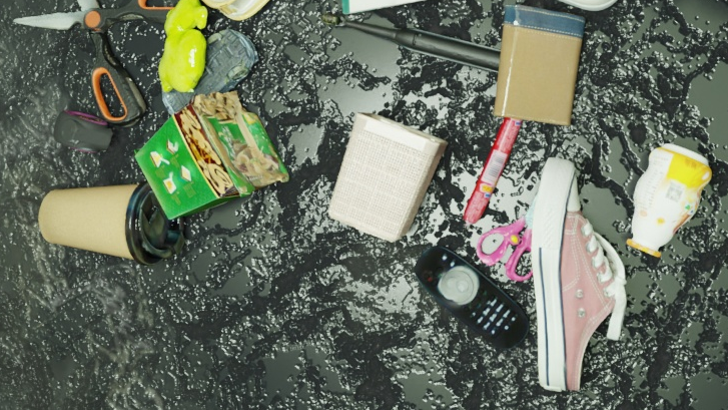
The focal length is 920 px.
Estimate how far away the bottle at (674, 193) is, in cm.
91.3
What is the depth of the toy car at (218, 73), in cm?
100.2
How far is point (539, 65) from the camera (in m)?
0.920
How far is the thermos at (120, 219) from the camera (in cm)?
99.8
